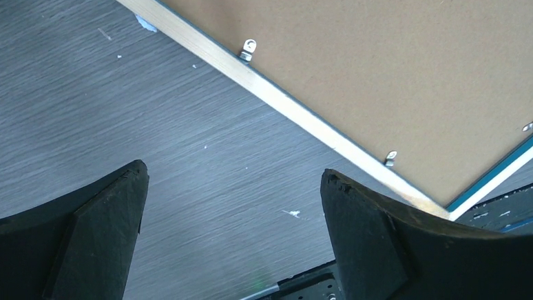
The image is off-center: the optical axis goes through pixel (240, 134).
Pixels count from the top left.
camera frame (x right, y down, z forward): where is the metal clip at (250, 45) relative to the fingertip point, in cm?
(1.0, -8.7, 7.8)

